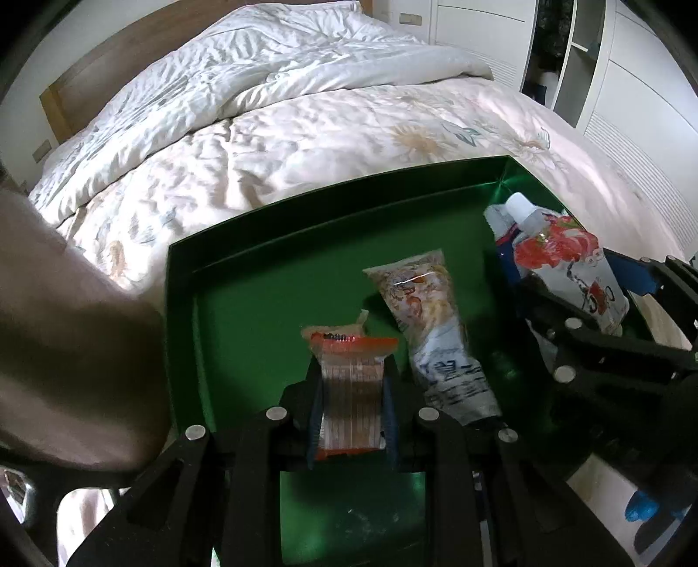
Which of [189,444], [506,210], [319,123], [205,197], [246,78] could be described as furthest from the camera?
[246,78]

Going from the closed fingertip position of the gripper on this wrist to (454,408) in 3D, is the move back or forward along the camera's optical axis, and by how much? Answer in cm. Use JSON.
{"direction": "back", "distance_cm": 3.3}

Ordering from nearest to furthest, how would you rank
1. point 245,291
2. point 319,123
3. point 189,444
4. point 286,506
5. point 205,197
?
point 189,444, point 286,506, point 245,291, point 205,197, point 319,123

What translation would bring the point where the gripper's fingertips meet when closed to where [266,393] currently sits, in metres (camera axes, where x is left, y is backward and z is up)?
(0.046, -0.003, -0.019)

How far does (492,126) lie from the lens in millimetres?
314

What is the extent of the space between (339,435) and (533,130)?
1.616ft

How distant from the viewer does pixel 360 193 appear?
0.18m

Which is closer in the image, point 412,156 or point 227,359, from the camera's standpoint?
point 227,359

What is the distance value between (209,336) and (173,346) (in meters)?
0.03

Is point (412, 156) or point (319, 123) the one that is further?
point (319, 123)

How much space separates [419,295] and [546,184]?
0.769 ft

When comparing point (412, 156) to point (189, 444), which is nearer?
point (189, 444)

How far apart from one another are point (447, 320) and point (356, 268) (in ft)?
0.24

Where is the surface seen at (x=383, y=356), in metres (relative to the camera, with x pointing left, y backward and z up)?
(-0.014, -0.114, -0.027)

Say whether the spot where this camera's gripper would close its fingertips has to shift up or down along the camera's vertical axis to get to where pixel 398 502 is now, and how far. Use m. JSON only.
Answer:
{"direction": "down", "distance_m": 0.069}

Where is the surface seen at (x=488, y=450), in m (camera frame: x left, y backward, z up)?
(-0.042, -0.064, -0.048)

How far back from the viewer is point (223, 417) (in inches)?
4.95

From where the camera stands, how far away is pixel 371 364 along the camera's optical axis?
0.369ft

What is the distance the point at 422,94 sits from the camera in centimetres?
37.9

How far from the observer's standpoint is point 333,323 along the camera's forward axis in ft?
0.50

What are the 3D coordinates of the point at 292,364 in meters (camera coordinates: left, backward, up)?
(0.032, -0.142, -0.039)

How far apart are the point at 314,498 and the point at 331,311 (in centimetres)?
10.6

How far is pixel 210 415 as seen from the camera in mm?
125

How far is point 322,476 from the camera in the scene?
11.1cm

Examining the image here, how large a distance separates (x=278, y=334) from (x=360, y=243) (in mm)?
82

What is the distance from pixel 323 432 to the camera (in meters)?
0.10

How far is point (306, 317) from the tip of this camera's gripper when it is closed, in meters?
0.04
